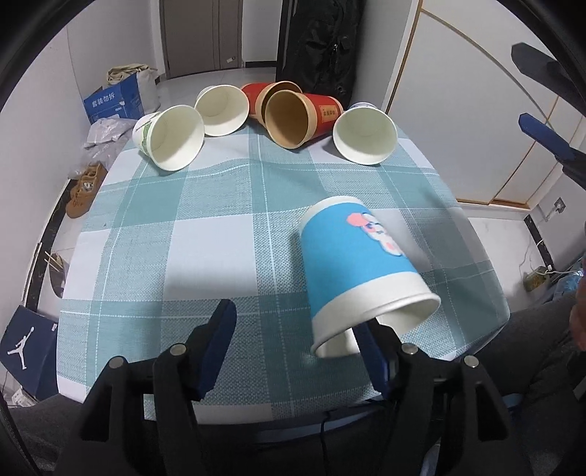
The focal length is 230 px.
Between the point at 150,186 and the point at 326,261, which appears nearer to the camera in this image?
the point at 326,261

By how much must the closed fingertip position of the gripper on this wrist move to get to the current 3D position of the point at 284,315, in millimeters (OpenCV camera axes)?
(-5, 8, 13)

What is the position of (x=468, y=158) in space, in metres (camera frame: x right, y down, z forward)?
(0.563, -0.293, 0.516)

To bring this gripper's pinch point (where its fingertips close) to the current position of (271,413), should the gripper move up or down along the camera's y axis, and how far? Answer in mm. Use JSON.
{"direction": "down", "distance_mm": 63}

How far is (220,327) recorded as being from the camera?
88 mm

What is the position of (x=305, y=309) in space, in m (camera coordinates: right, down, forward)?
(0.008, 0.040, 0.147)

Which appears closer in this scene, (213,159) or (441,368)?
(441,368)

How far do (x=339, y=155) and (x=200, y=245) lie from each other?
187mm

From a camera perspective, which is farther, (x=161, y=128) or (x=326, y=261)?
(x=161, y=128)

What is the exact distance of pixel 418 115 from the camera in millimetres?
402

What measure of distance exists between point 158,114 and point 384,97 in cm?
42.5

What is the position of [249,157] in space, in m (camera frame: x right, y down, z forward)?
(-0.046, -0.099, 0.226)

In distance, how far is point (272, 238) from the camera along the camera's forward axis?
0.18m

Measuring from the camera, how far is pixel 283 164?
22.8 cm

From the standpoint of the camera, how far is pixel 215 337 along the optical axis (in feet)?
0.27

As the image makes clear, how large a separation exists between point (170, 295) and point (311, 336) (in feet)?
0.33

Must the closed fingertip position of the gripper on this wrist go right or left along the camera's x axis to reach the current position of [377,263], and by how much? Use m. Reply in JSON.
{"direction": "right", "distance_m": 0.041}

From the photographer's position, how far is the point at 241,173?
0.21m

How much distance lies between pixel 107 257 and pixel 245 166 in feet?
0.52

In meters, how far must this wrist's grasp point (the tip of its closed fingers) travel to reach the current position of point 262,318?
0.02

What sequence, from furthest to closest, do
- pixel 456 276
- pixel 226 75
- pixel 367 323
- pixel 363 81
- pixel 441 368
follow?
pixel 226 75
pixel 363 81
pixel 456 276
pixel 367 323
pixel 441 368

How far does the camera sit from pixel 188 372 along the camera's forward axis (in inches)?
2.47

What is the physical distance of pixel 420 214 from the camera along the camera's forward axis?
0.21 metres

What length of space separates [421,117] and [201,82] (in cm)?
197.1

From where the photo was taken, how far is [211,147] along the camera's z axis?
0.23 m

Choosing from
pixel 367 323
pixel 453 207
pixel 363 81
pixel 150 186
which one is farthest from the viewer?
pixel 363 81

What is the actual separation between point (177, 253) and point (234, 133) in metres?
0.18
